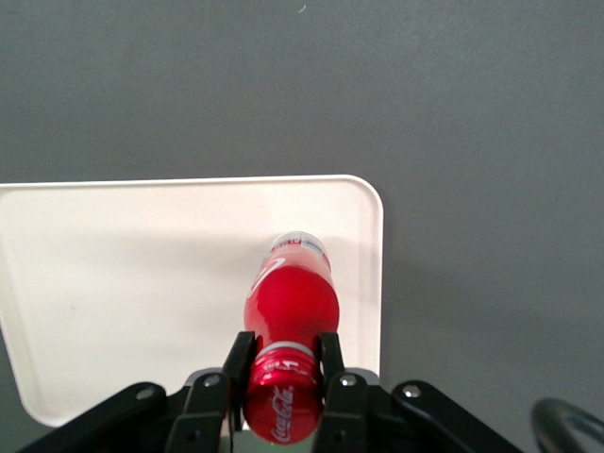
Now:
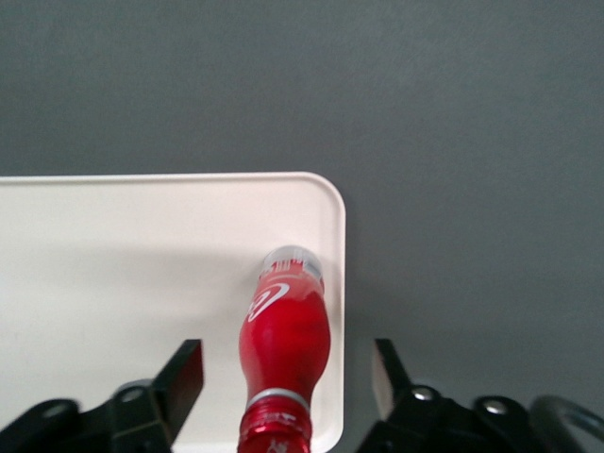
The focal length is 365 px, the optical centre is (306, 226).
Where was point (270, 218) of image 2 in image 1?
[313, 216]
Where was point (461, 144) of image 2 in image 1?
[492, 147]
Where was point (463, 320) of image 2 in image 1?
[492, 310]
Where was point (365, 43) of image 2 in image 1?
[402, 54]
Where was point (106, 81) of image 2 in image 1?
[168, 95]
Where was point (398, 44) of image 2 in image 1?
[434, 54]
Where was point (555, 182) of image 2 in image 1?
[584, 181]
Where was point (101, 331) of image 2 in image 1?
[162, 315]
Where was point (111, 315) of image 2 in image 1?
[171, 301]
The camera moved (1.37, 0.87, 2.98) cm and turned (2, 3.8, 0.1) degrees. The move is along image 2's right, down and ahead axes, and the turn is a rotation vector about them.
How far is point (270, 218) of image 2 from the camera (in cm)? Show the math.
Match in image 1: (313, 216)
Lens distortion: small
Without the rotation = (313, 216) rotated by (-2, -3.8, -0.1) degrees = (289, 229)
Shift in x = 289 - 270 = 19 px
Pixels from centre = 289 - 306 = -17 px
Depth = (focal length × move right - pixels from centre × move ahead) / shift = (365 × 1.37 - (-17) × 2.98) / 19 = (500.05 - (-50.66)) / 19 = 550.71 / 19 = 29.0 cm
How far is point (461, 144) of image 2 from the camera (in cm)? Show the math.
Match in image 1: (492, 147)
Lens distortion: small
Without the rotation = (492, 147) rotated by (-2, -3.8, -0.1) degrees = (461, 162)
Shift in y = 162 - 144 = 18 px
Pixels from centre = 162 - 226 = -64 px
Depth = (focal length × move down - pixels from centre × move ahead) / shift = (365 × 0.87 - (-64) × 2.98) / 18 = (317.55 - (-190.72)) / 18 = 508.27 / 18 = 28.2 cm
